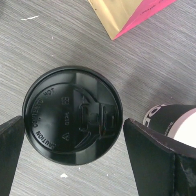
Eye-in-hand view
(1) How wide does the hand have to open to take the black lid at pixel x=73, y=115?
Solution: ~83 mm.
